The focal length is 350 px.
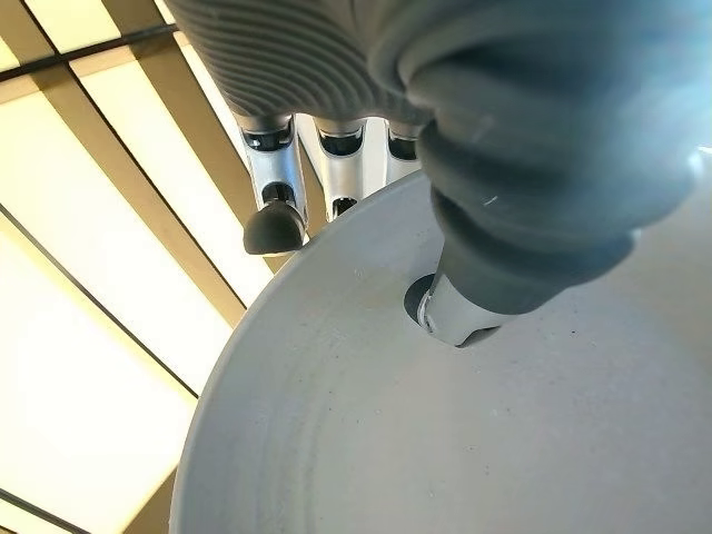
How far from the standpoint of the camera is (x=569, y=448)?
0.322 feet

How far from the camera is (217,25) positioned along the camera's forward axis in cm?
5.3

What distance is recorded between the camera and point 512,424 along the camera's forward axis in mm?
102

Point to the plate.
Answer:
[423,445]

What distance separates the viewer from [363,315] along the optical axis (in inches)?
3.77

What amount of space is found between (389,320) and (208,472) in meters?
0.057

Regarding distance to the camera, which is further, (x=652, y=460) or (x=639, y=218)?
(x=652, y=460)

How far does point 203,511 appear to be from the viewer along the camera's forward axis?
0.085 m

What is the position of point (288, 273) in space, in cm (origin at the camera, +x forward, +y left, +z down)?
(8.4, 1.8, -0.3)

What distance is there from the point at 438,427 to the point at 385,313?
1.53 inches

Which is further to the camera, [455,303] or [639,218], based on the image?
[455,303]

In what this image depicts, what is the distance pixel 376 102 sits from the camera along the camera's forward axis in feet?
0.210

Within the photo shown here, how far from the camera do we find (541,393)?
0.102 metres

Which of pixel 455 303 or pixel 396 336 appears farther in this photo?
pixel 396 336

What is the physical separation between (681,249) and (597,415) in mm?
52

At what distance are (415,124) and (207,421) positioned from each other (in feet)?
0.252

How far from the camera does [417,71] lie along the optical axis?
0.045 m

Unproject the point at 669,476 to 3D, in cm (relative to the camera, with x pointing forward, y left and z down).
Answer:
(9.0, -8.0, 4.9)
